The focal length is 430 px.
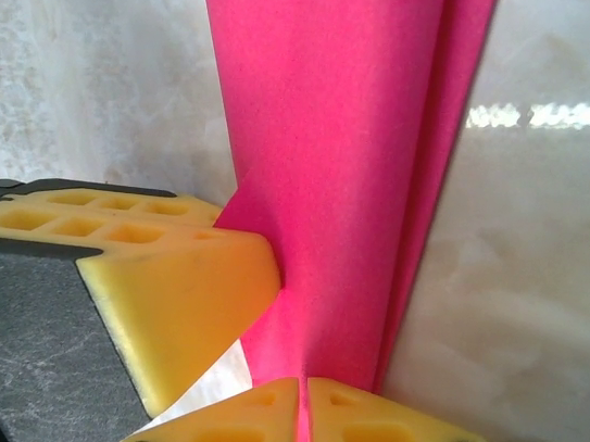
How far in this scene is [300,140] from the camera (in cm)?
7.9

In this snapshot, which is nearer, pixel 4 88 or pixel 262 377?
pixel 262 377

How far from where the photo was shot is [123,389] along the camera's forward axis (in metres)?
0.074

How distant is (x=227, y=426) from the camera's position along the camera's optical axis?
6.9 cm

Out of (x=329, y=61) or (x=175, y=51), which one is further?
(x=175, y=51)

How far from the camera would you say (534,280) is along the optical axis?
59 mm

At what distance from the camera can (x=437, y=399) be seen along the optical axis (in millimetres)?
77

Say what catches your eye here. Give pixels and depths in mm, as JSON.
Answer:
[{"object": "paper", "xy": [346, 134], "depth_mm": 70}]

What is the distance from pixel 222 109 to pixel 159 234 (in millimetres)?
36

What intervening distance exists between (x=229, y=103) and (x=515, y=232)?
6.6 cm

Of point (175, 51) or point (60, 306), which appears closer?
point (60, 306)

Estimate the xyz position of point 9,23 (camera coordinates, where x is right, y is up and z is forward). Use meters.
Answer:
(-0.159, 0.110, 0.242)

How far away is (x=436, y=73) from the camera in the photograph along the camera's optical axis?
6.2 cm

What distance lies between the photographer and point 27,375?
0.075m

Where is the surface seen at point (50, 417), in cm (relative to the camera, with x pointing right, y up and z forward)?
(-4.4, -3.6, 7.6)

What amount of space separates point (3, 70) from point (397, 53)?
0.314 metres

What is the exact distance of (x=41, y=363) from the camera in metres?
0.074

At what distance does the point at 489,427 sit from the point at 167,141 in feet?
0.366
